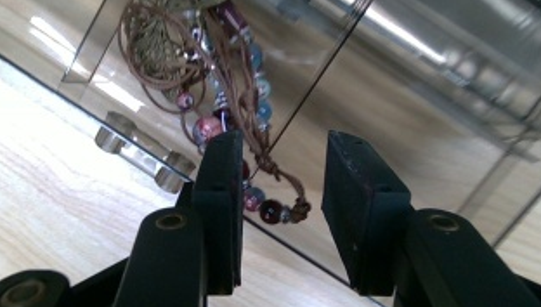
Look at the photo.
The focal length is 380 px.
> How far apart are the spot at pixel (482, 129) and the point near (417, 63) in real space, point to point? Report lengths in centimeters.
4 cm
> What's the depth to the point near (417, 63)? Report lengths in centimeters.
17 cm
> Can you tell how far the spot at pixel (371, 106) is from the camera? Report lengths in centimeters.
17 cm
> Compute the depth of the spot at pixel (321, 176) in camera coordinates. Report lengths in centimeters.
18 cm
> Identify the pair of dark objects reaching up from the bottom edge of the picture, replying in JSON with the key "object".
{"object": "gripper jaws"}
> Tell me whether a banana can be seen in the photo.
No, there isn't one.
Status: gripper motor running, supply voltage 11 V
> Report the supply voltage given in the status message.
11 V
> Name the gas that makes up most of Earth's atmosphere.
Nitrogen
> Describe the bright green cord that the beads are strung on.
The cord with the beads is brown, not bright green.
